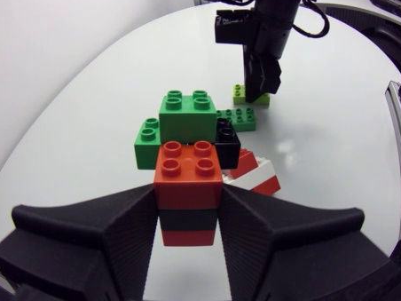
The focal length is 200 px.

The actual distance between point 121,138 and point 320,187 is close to 33 centimeters.
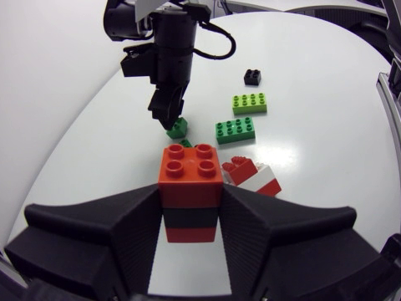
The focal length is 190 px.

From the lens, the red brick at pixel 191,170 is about 10 centimeters away.
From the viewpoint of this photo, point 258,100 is 32 centimeters away.
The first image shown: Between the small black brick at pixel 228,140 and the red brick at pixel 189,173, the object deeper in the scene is the small black brick.
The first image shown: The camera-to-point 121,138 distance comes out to 35 centimeters.
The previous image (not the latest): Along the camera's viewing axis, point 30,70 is 40 centimeters out.
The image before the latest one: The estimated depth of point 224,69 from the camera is 40 centimeters.
